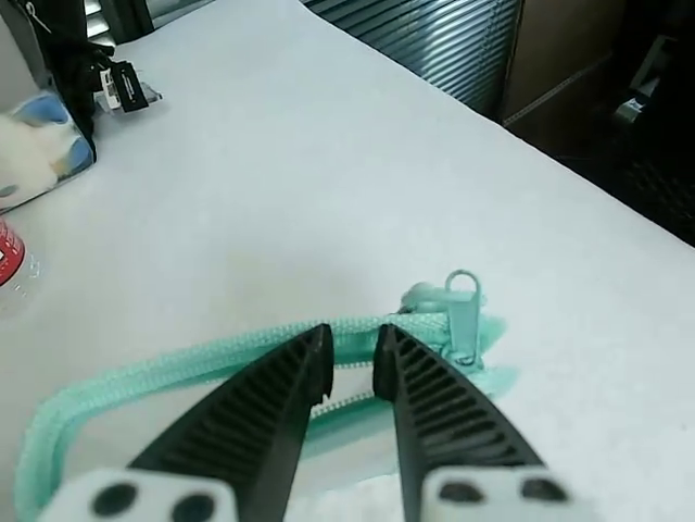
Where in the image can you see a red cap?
[12,262]

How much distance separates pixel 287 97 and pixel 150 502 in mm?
455

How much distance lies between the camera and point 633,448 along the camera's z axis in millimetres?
324

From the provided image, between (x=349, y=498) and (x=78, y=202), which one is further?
(x=78, y=202)

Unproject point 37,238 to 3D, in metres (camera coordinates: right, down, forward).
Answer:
(-0.233, -0.011, 0.379)

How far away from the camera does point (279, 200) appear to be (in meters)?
0.416

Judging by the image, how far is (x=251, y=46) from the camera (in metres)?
0.521

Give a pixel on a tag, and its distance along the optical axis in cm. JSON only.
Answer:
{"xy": [110, 82], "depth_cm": 38.5}

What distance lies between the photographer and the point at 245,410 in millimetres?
97

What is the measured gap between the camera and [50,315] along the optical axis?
347 millimetres

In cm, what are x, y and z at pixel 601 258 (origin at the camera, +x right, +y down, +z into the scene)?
(20.9, 0.4, 39.9)

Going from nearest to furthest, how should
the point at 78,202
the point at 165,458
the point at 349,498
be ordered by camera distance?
the point at 165,458 < the point at 349,498 < the point at 78,202

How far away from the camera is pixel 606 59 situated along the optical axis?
1205 mm

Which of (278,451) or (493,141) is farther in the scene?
(493,141)

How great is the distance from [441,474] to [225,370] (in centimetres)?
8.1

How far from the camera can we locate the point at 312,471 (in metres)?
0.298

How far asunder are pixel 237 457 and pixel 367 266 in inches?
12.13

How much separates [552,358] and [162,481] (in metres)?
0.334

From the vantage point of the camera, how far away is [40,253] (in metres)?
0.372
